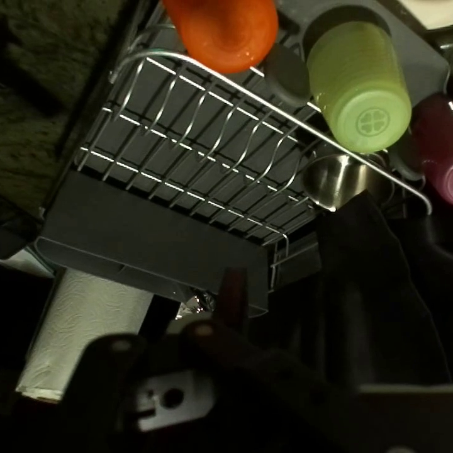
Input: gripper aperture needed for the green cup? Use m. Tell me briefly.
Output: About 0.065 metres, judging by the image.
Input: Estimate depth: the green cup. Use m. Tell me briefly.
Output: It's 0.310 metres away.
